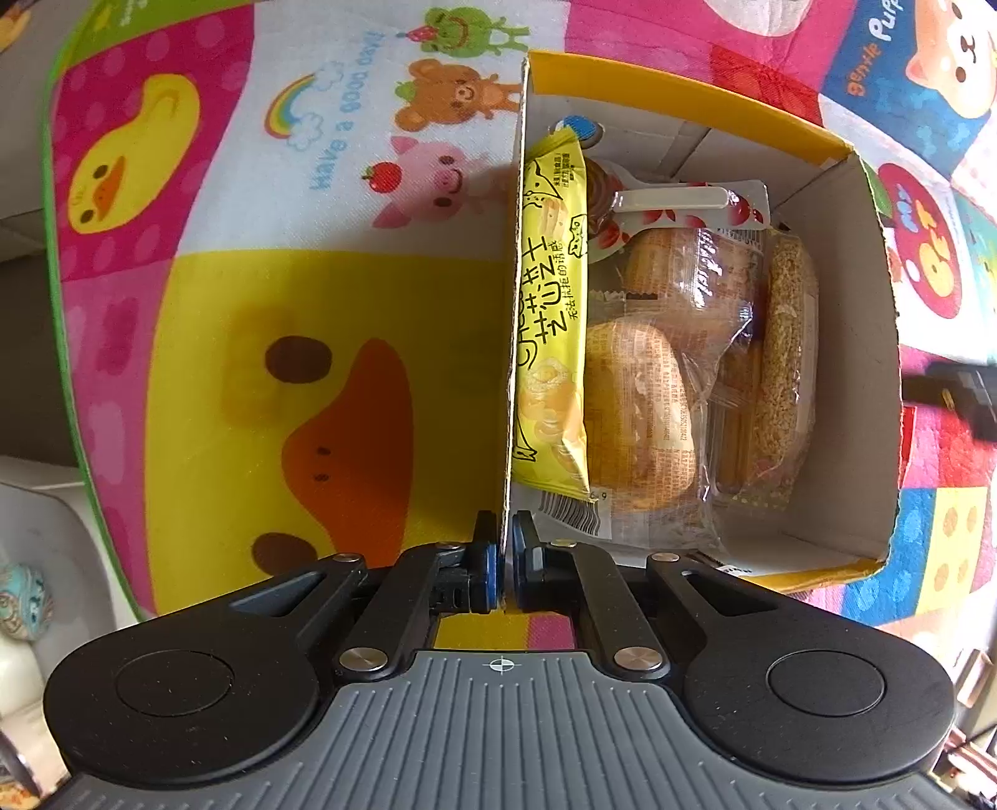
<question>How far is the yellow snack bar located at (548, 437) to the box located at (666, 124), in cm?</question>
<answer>14.2 cm</answer>
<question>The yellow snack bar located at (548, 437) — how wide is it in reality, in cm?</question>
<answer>2.3 cm</answer>
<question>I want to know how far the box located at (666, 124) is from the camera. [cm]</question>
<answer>16.4 cm</answer>
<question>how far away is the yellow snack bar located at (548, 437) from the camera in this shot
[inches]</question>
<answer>5.9 in</answer>
